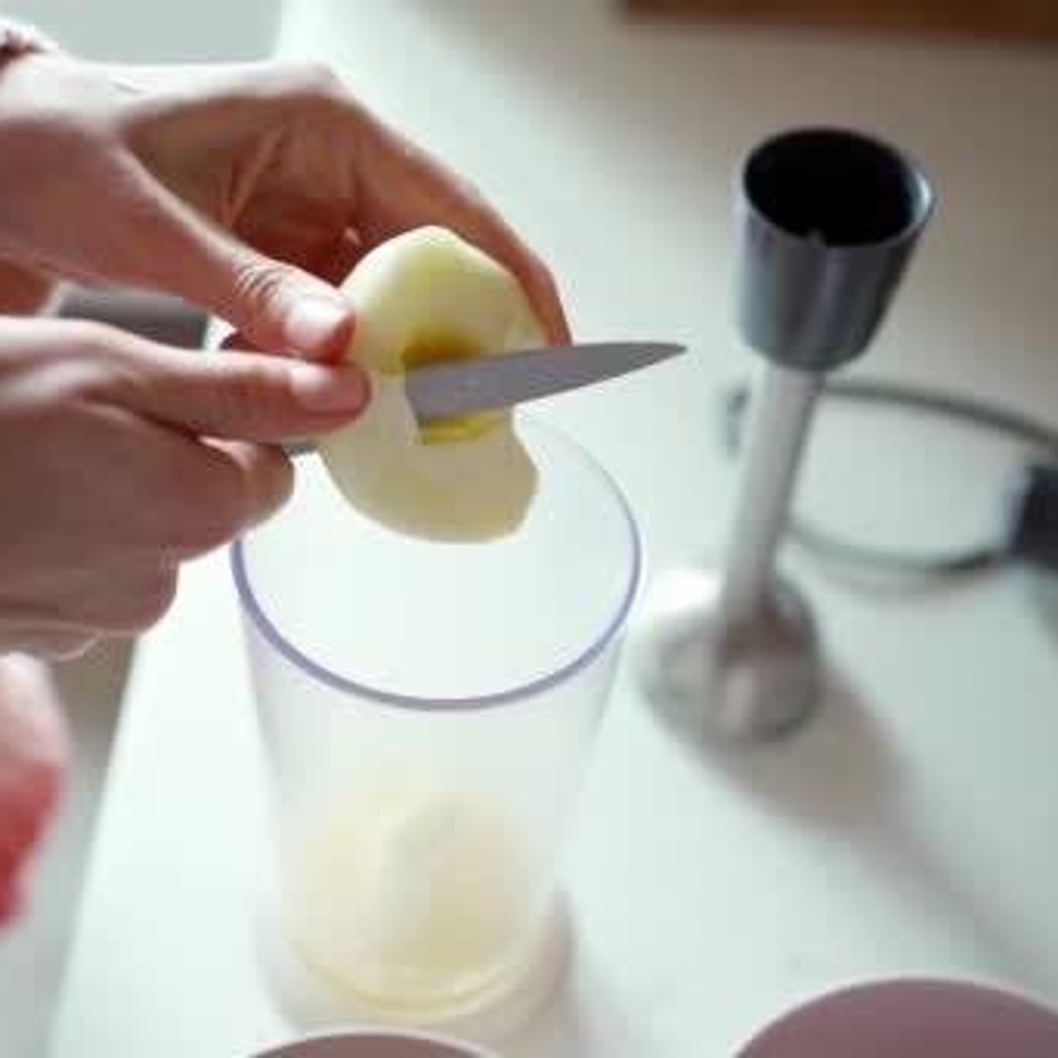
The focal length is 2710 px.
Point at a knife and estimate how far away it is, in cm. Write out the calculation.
Pixel: (521, 375)
Opposite edges: (286, 447), (679, 344)
Size in the image = √((679 − 286)² + (447 − 344)²) = 406 px
Real size ≈ 8.9 cm
Depth = focal length × real size / size in the image = 2710 × 8.9 / 406 = 59.4 cm
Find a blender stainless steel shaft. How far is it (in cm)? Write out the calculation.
Pixel: (799, 335)
Opposite edges: (713, 725), (849, 131)
Size in the image = √((849 − 713)² + (725 − 131)²) = 609 px
Real size ≈ 15.2 cm
Depth = focal length × real size / size in the image = 2710 × 15.2 / 609 = 67.6 cm
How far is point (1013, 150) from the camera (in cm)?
88.6
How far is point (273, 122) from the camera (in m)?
0.662
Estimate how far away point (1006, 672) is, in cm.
76.8
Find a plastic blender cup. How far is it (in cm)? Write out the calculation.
Pixel: (431, 744)
Opposite edges: (388, 1022), (524, 422)
Size in the image = √((524 − 388)² + (1022 − 422)²) = 615 px
Real size ≈ 15.4 cm
Depth = focal length × real size / size in the image = 2710 × 15.4 / 615 = 67.9 cm
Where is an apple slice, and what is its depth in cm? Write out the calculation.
Pixel: (422, 332)
Opposite edges: (428, 230), (437, 539)
Size in the image = √((437 − 428)² + (539 − 230)²) = 309 px
Real size ≈ 6.9 cm
Depth = focal length × real size / size in the image = 2710 × 6.9 / 309 = 60.5 cm
